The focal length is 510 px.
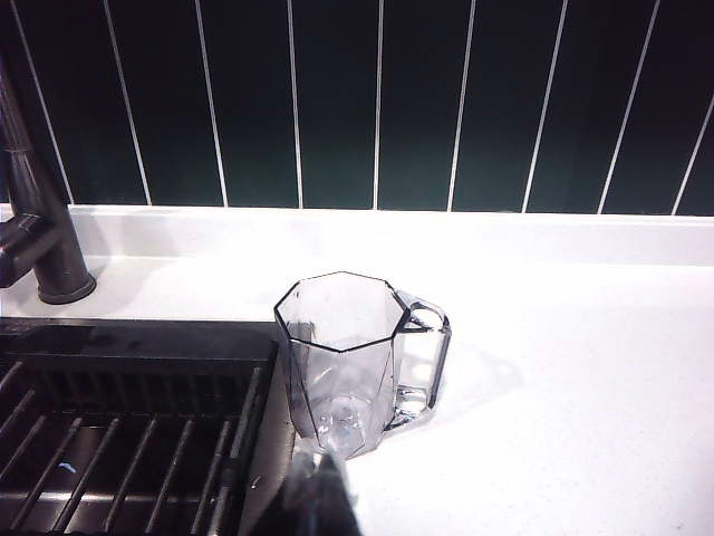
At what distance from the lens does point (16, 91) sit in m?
0.39

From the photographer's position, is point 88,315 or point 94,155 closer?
point 88,315

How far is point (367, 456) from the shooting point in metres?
0.34

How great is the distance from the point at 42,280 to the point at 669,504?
518 millimetres

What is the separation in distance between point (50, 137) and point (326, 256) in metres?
0.29

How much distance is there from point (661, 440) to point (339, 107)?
1.222 feet

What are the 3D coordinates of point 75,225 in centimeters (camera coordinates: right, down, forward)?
(-29.3, -4.2, 52.0)

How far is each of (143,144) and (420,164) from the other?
26.9cm

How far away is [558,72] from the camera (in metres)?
0.46

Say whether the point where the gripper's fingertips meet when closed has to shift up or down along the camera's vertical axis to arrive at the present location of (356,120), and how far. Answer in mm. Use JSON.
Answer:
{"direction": "up", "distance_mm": 176}

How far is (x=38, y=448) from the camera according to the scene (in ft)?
1.34

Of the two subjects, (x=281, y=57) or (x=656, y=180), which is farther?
(x=656, y=180)

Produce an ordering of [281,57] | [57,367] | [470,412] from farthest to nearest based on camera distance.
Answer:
[281,57] → [57,367] → [470,412]

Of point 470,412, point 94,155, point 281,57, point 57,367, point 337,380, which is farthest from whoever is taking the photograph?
point 94,155

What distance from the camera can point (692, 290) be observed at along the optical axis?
511 mm

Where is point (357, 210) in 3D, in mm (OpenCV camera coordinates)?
(-6, -58, 529)

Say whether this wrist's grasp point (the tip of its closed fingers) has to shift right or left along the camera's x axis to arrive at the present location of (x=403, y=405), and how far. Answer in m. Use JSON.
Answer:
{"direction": "right", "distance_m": 0.038}

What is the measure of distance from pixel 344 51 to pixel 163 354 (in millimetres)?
300

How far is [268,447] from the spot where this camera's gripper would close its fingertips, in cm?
26.2

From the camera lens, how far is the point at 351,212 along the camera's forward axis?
1.725 feet

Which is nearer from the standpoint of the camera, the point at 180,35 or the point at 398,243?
the point at 180,35

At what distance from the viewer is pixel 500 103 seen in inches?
18.62

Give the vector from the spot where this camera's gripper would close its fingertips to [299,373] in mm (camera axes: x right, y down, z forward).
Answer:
(-28, 25, 199)

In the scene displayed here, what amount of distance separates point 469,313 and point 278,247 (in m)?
0.21

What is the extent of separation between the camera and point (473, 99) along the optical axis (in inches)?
18.54

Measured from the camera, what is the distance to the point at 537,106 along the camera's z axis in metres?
0.47

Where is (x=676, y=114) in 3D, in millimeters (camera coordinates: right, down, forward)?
(294, -143, 478)
